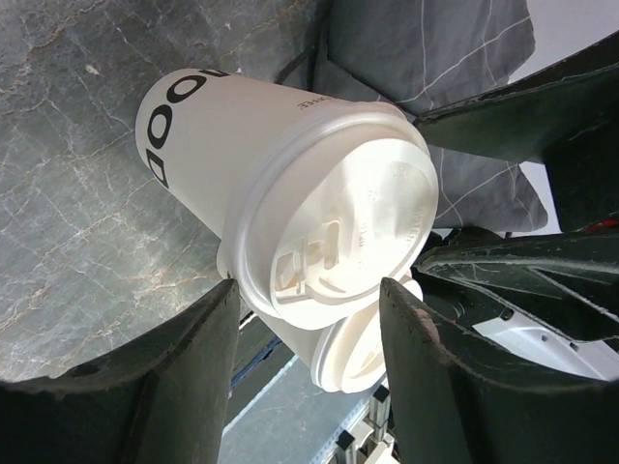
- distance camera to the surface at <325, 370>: 22.6 cm
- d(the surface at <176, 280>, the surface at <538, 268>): 20.8 cm
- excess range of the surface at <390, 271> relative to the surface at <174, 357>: 9.0 cm
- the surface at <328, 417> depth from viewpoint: 64.9 cm
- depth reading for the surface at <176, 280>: 26.9 cm
